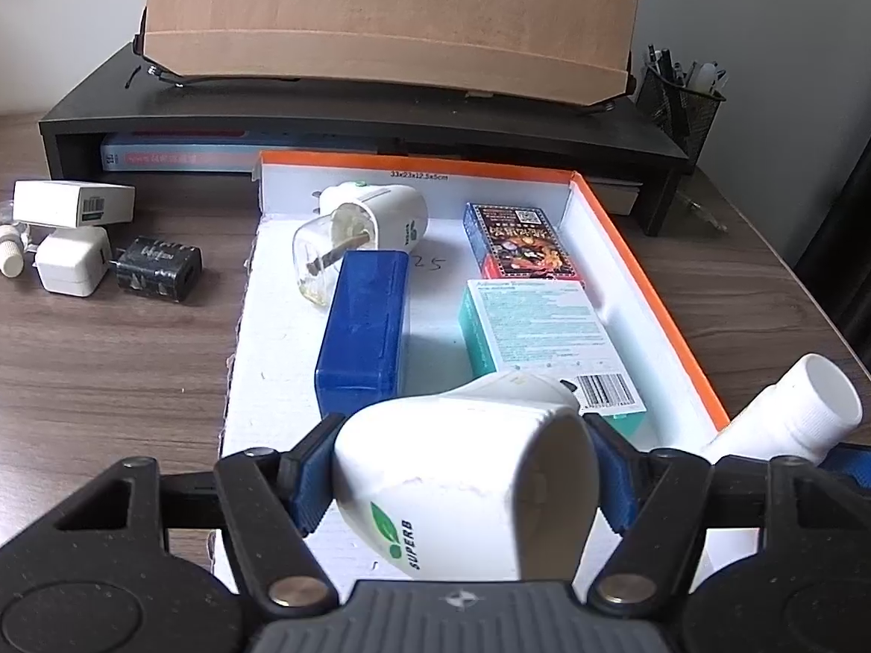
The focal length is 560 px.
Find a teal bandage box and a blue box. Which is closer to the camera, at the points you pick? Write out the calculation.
Teal bandage box: at (532, 325), depth ≈ 28.4 cm
Blue box: at (357, 369), depth ≈ 20.7 cm
Compare the depths: 20.7 < 28.4
Closer: blue box
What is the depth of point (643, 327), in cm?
30.5
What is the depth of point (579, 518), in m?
0.112
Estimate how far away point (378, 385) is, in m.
0.206
